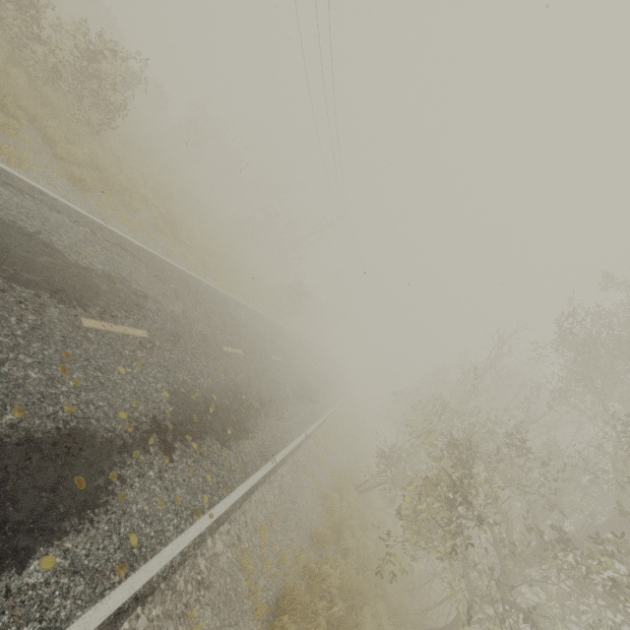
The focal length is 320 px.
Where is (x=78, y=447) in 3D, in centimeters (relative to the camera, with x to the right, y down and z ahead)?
(-284, 159, 379)

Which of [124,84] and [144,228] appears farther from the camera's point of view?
[124,84]

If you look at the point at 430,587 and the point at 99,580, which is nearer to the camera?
the point at 99,580

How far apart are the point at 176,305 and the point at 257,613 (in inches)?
270

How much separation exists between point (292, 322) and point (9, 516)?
29.9m

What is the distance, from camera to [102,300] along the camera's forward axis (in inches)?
231

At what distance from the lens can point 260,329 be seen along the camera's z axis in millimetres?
16203

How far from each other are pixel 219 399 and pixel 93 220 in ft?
17.3

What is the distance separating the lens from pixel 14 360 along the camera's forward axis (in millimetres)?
3688

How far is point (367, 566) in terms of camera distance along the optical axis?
952 centimetres

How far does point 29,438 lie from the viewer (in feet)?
11.0

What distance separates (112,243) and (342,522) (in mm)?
10071

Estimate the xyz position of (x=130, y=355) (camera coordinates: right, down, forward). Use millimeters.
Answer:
(-3294, 729, 5621)

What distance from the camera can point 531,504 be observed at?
1073cm

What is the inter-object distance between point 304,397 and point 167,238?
31.4 ft

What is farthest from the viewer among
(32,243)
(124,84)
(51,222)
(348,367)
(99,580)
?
(348,367)

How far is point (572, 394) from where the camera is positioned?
40.2 feet

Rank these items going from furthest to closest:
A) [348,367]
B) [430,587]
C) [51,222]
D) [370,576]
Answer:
1. [348,367]
2. [430,587]
3. [370,576]
4. [51,222]

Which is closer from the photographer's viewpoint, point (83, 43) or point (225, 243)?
point (83, 43)

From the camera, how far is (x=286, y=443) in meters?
10.2

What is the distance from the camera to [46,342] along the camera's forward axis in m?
4.23

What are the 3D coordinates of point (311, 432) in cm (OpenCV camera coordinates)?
(-15, 509, 1363)
